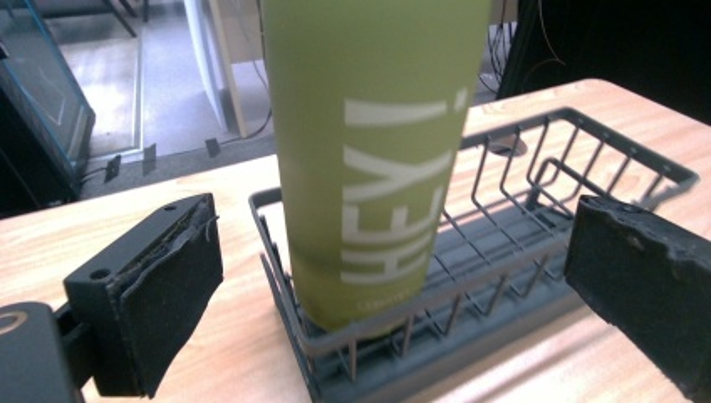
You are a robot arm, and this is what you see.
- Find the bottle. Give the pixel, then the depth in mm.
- [378, 151], 110 mm
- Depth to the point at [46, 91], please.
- approx. 1294 mm
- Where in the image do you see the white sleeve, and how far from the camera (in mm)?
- can't see any white sleeve
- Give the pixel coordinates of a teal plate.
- no teal plate in view
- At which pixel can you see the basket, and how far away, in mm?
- [539, 209], 298 mm
